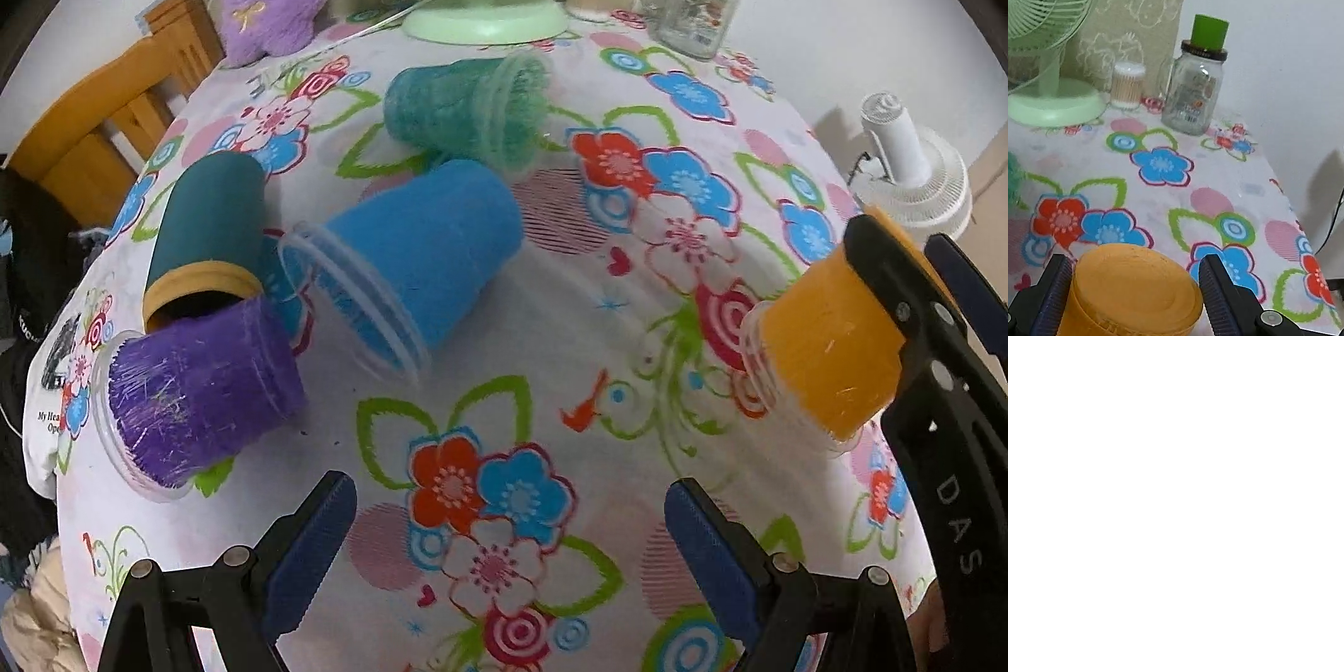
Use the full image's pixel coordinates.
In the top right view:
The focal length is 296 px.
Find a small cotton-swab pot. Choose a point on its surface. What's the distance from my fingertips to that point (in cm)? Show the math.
Where the fingertips would meet: at (1137, 267), depth ≈ 12.9 cm
Small cotton-swab pot: at (1128, 86), depth ≈ 48.1 cm
Ahead = object depth − fingertip depth = 48.1 − 12.9 = 35.2 cm
Right of the fingertips ≈ -1.2 cm
Down from the fingertips ≈ -20.5 cm
Total distance = √(ahead² + right² + down²) = √(35.2² + (-1.2)² + (-20.5)²) = 40.8 cm
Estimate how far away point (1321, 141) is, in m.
0.630
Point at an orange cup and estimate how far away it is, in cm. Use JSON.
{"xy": [1123, 328], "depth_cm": 8.6}
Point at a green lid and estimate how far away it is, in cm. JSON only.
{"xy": [1210, 33], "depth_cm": 37.4}
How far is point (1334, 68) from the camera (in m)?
0.512
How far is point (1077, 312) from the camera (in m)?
0.095
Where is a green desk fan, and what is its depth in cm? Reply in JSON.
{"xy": [1032, 17], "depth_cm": 28.7}
